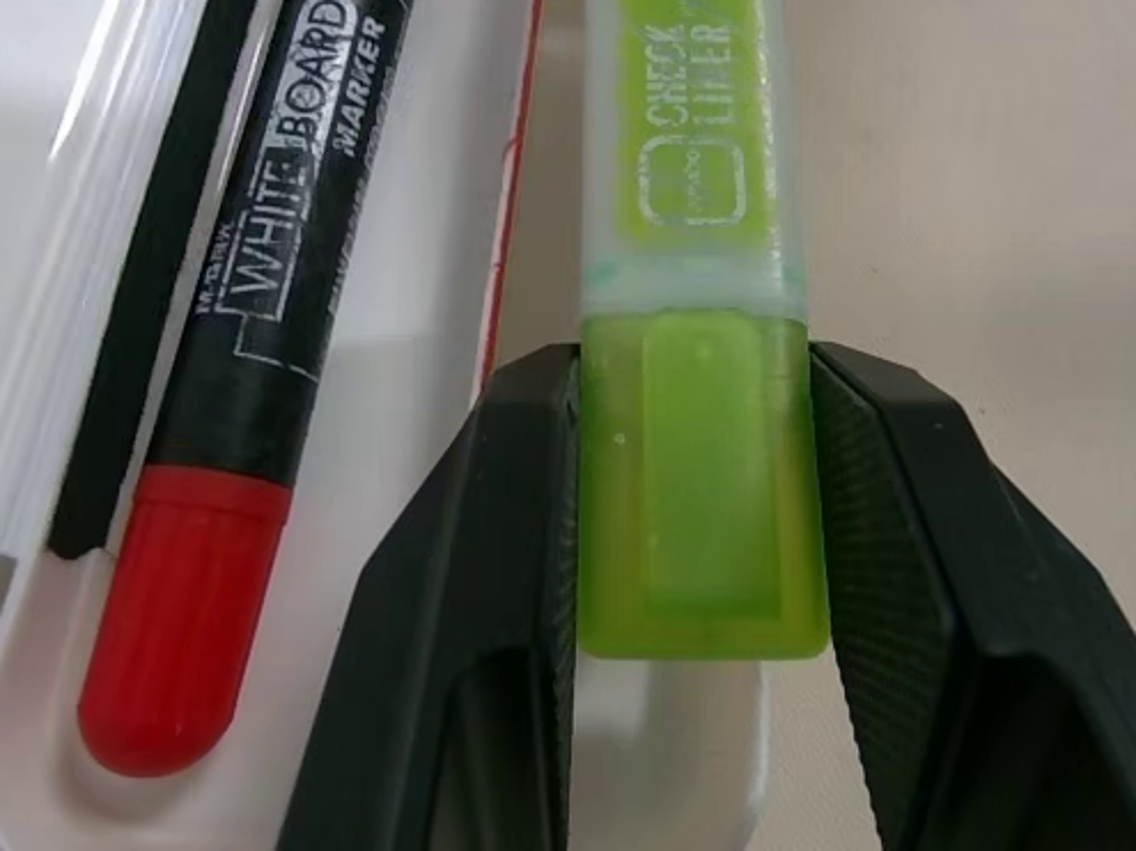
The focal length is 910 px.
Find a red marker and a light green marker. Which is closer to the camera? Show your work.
Red marker: at (267, 370), depth ≈ 12.0 cm
Light green marker: at (685, 141), depth ≈ 9.8 cm
Comparison: 9.8 < 12.0
Answer: light green marker
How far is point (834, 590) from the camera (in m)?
0.082
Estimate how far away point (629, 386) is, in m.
0.089
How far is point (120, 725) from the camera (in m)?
0.103
